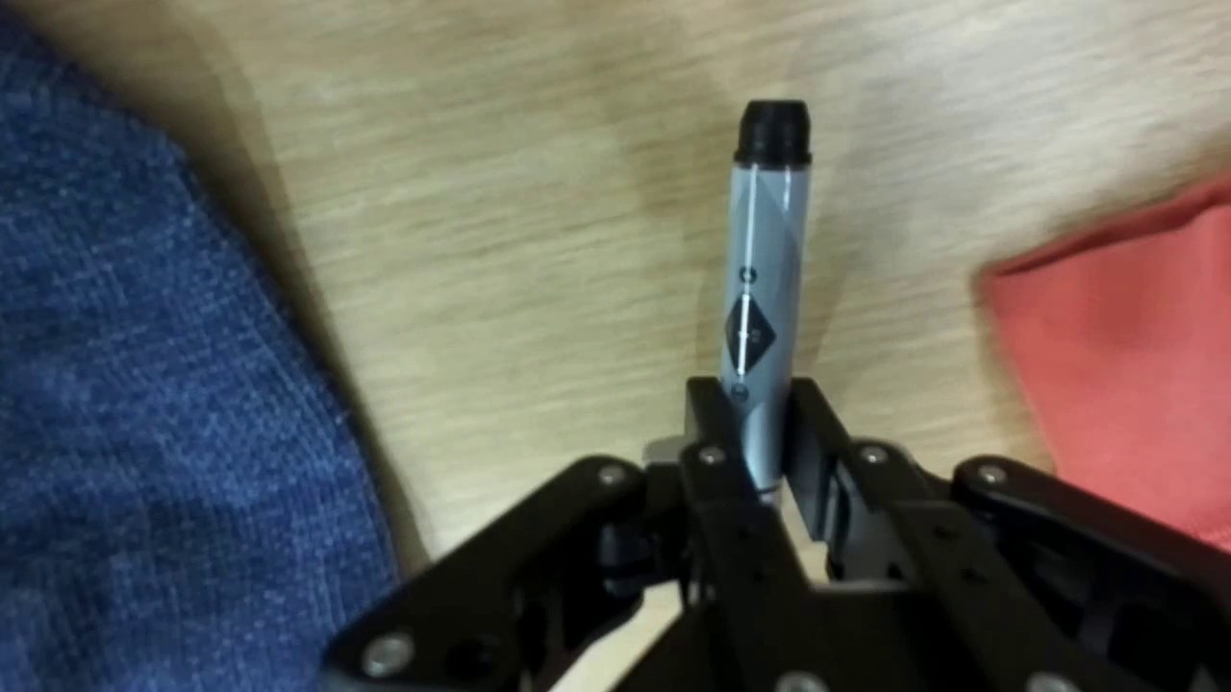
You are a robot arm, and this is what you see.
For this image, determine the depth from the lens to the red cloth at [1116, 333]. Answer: 6.3 in
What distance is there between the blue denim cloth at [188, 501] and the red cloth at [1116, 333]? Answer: 9.2 in
